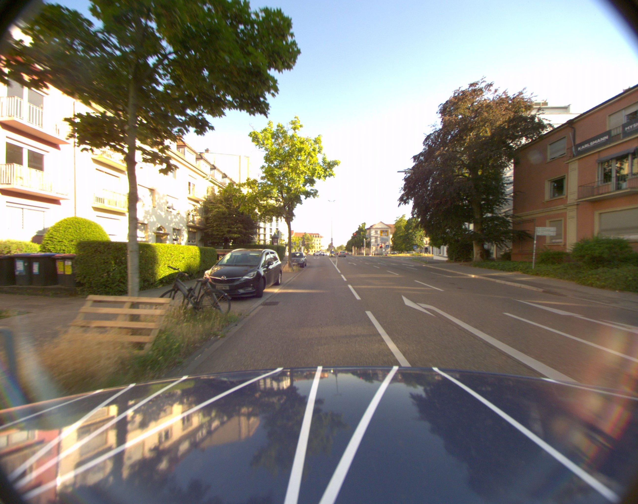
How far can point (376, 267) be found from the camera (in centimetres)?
2165

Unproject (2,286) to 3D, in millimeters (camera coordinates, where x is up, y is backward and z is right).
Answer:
(-1009, -7135, -10108)

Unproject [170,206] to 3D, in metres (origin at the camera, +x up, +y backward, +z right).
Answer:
(4.47, -20.89, -14.00)

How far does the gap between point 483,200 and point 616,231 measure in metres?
8.62

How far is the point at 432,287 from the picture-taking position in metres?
10.5

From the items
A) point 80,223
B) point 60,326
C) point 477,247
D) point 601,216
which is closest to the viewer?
point 60,326

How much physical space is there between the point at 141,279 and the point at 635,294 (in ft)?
60.6

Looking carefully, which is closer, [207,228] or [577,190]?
[577,190]

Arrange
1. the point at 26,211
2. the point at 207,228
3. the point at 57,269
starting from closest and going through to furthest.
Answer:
the point at 57,269, the point at 26,211, the point at 207,228

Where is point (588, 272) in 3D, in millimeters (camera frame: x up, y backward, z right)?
(-864, -10966, 13128)

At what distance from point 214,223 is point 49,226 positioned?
15311 mm

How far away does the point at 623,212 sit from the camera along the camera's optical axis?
1367 cm

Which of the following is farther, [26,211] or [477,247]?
[477,247]

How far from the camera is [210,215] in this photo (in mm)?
23953

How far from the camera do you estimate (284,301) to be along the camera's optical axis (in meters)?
7.55

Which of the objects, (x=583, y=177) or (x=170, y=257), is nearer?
(x=170, y=257)

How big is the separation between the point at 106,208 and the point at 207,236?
39.6ft

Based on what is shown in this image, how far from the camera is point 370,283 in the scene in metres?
11.1

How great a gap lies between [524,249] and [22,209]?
3502 cm

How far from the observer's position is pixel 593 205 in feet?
49.3

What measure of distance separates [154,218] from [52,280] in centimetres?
1308

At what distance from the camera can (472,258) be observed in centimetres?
2441

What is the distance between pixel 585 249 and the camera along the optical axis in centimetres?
1079
